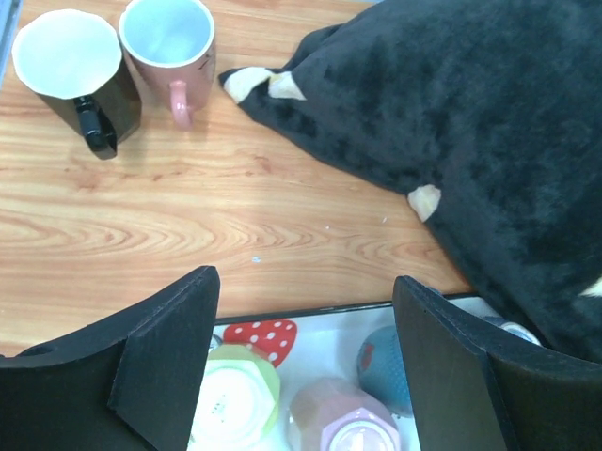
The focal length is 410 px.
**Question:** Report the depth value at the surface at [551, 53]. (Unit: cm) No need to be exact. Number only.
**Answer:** 28

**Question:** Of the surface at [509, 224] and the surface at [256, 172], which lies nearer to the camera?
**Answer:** surface at [509, 224]

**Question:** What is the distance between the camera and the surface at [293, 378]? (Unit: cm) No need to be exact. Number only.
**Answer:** 39

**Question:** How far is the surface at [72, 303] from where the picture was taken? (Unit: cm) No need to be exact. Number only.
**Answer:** 39

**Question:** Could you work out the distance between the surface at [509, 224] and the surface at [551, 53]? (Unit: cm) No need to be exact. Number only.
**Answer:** 13

